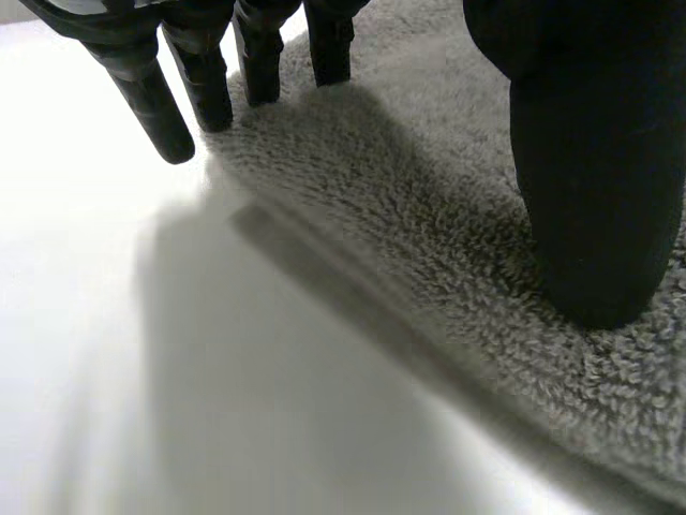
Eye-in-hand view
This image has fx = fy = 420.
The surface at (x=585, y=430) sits 12.5cm from the camera.
